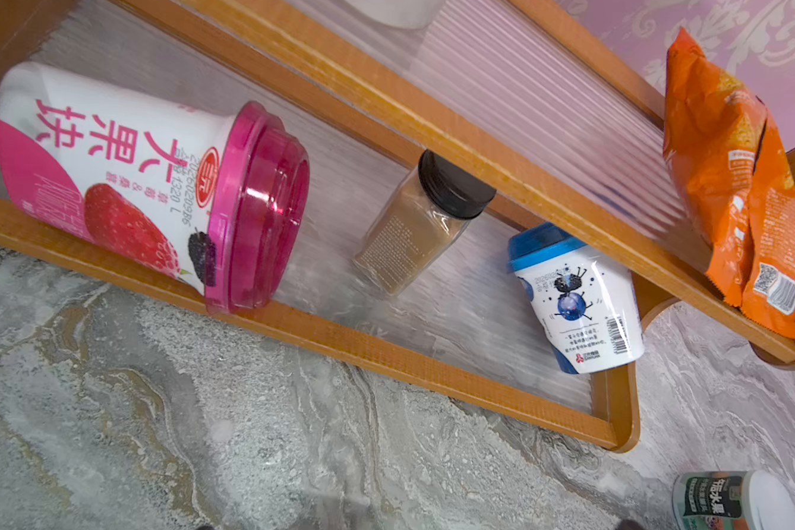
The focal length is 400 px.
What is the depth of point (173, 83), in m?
0.266
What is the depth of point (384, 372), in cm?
26.4
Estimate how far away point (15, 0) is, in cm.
21.1
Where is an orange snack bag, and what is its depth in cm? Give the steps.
Pixel: (713, 114)
Endpoints: (668, 165), (753, 169)
Size in pixels = sqrt((753 - 668)**2 + (169 - 165)**2) = 85 px
Real size ~ 4.6 cm
Distance from the camera = focal length * real size / size in pixels = 400 * 4.6 / 85 = 21.6 cm
